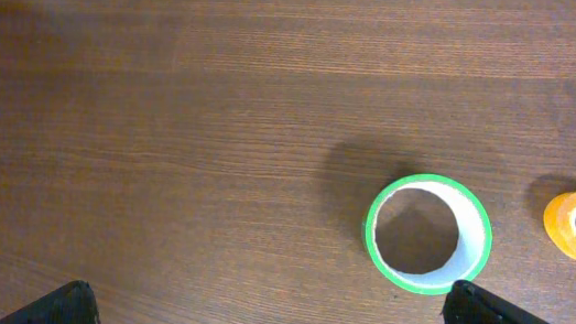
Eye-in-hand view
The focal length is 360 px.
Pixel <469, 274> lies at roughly 26.0 cm from the camera.
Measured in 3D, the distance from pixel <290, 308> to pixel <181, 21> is 31.5 cm.
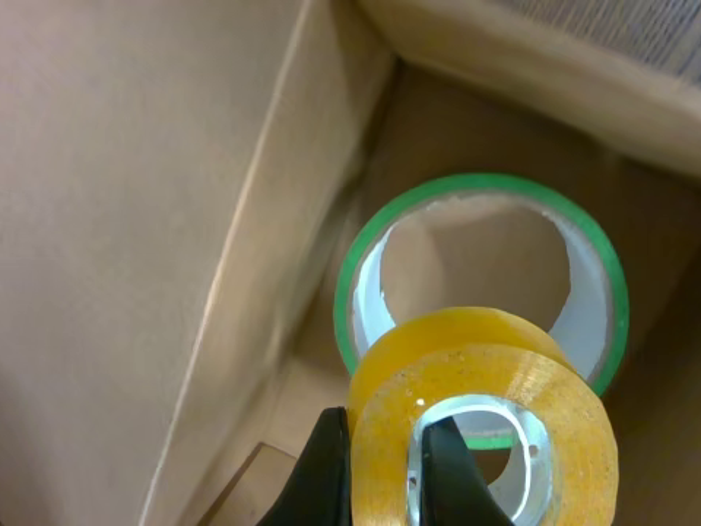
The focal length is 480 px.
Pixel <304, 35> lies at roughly 9.6 cm from the camera.
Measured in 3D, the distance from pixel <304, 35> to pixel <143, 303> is 7.5 cm.
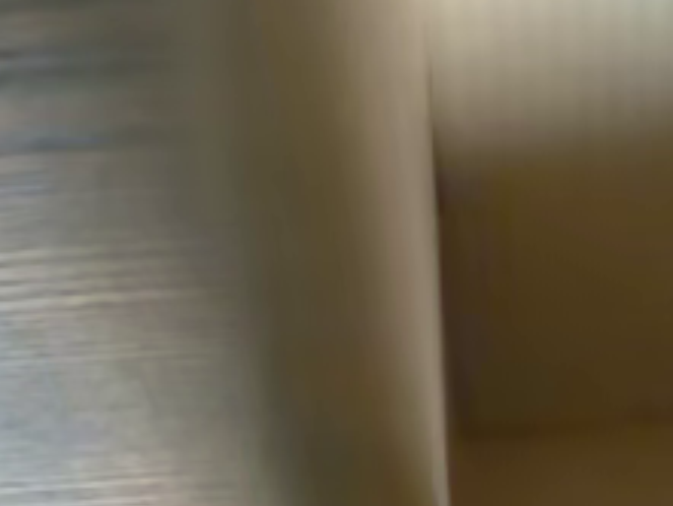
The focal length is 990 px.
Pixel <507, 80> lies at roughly 13.2 cm from the camera.
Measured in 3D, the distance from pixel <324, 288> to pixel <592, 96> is 5.1 cm.
